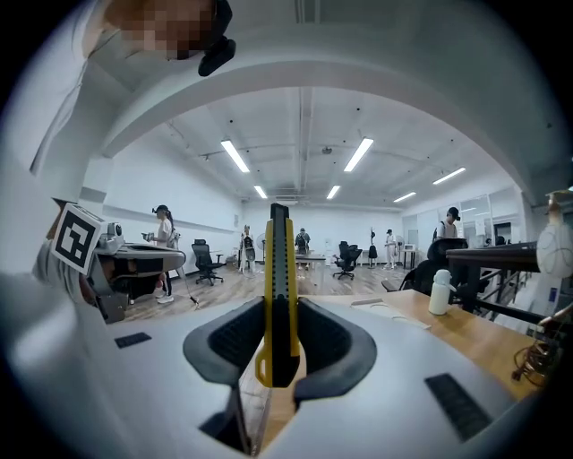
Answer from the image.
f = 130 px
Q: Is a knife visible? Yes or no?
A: Yes
